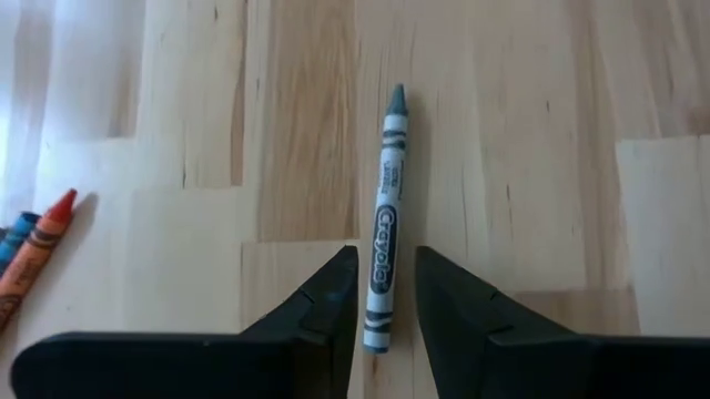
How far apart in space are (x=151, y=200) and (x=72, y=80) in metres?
0.068

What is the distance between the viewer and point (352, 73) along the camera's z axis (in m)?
0.136

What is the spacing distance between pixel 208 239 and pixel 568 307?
12.7cm

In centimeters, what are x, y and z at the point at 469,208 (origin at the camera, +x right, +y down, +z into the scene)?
(3.9, 0.2, 12.3)

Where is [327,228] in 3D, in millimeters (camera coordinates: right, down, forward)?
(-11, 9, 129)

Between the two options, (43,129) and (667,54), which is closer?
(667,54)

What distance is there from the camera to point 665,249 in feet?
0.373

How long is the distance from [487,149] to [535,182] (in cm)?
1.9

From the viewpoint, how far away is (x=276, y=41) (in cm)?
14.3

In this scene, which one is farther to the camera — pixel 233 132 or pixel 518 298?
pixel 233 132

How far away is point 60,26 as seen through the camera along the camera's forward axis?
0.157 meters

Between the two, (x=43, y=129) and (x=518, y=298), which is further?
(x=43, y=129)

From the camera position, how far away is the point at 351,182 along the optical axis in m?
0.130

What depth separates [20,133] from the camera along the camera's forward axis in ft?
0.496

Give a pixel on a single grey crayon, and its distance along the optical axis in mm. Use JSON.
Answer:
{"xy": [384, 222], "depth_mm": 119}

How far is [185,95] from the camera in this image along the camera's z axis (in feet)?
0.473

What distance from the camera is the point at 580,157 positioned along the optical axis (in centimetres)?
12.1

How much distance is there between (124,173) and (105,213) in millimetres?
17
